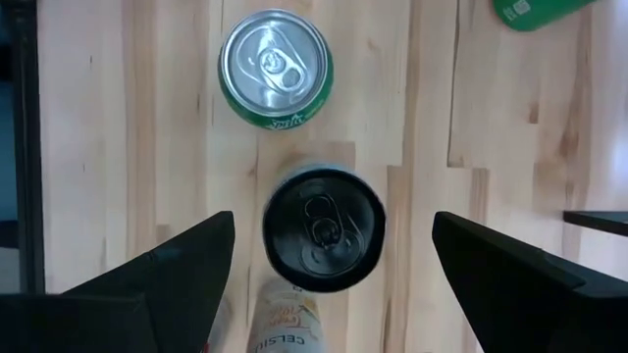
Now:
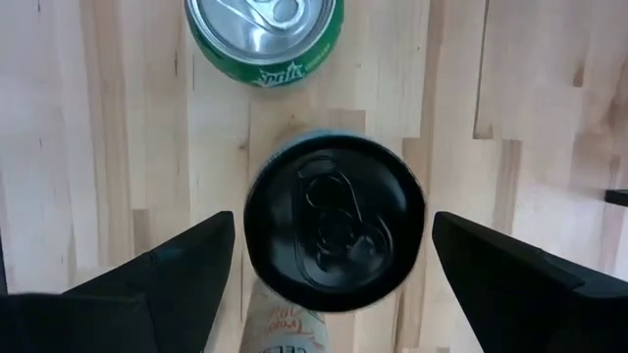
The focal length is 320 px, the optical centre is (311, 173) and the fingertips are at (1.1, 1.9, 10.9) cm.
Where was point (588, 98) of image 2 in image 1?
[542, 133]
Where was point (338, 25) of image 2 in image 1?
[329, 87]
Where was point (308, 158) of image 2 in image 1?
[306, 184]
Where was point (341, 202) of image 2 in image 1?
[328, 215]
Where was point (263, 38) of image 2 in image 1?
[273, 97]
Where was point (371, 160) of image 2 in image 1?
[351, 187]
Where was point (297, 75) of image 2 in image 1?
[299, 121]
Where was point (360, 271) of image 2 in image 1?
[342, 262]
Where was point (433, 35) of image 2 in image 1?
[411, 81]
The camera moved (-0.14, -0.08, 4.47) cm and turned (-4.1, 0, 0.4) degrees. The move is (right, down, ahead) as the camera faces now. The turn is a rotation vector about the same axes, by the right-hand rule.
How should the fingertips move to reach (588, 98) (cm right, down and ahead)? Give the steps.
Match in image 1: (542, 133)
Lens distortion: small
Without the rotation = (542, 133) rotated by (4.1, 0, -0.4) degrees = (544, 108)
Parallax in x = 544 − 588 = -44 px
Pixels from centre = 544 − 311 = 233 px
Depth = (focal length × move right − pixels from centre × move ahead) / parallax = (320 × (-0.14) − 233 × 4.47) / (-44) = (-44.8 − 1041.51) / (-44) = -1086.31 / (-44) = 24.7 cm
Right of the camera ≈ 21.7 cm
Down from the camera ≈ -5.8 cm
From the fingertips = (right, down, depth) − fingertips = (21.7, -5.8, 24.7) − (1.1, 1.9, 10.9) = (20.6, -7.7, 13.8) cm
Is that point where the fingertips would close? no
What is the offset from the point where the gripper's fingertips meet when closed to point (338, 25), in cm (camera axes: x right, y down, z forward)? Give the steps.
Match in image 1: (329, 87)
Lens distortion: small
Without the rotation = (329, 87) rotated by (4.1, 0, -0.4) degrees = (329, 62)
Parallax in y = 62 − 25 = 37 px
Pixels from centre = 62 − 173 = -111 px
Depth = (focal length × move down − pixels from centre × move ahead) / parallax = (320 × (-0.08) − (-111) × 4.47) / 37 = (-25.6 − (-496.17)) / 37 = 470.57 / 37 = 12.7 cm
Right of the camera = (x − centre x) × depth / focal length = (338 − 311) × 12.7 / 320 = 1.1 cm
Down from the camera = (y − centre y) × depth / focal length = (25 − 173) × 12.7 / 320 = -5.9 cm
From the fingertips = (right, down, depth) − fingertips = (1.1, -5.9, 12.7) − (1.1, 1.9, 10.9) = (0.0, -7.8, 1.8) cm
Is that point where the fingertips would close? no
